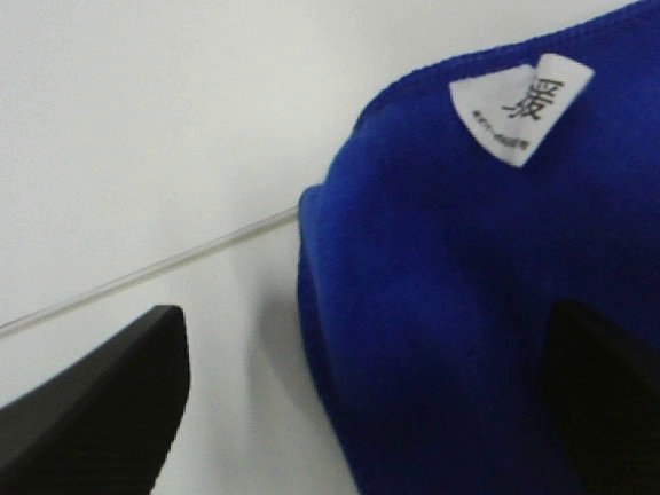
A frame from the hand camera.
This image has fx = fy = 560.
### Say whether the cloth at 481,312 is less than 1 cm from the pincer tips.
no

